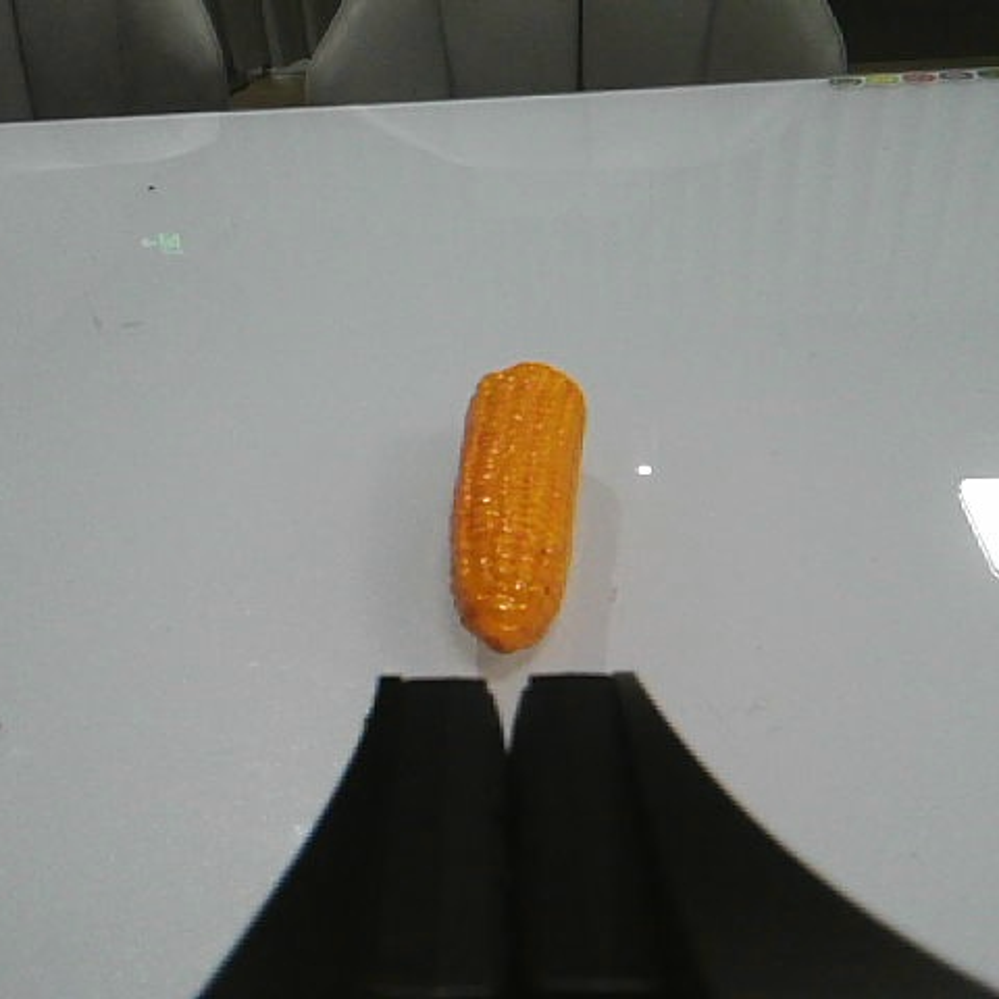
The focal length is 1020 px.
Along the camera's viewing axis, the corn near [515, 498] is 0.334 meters out.
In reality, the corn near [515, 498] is 0.041 meters wide.
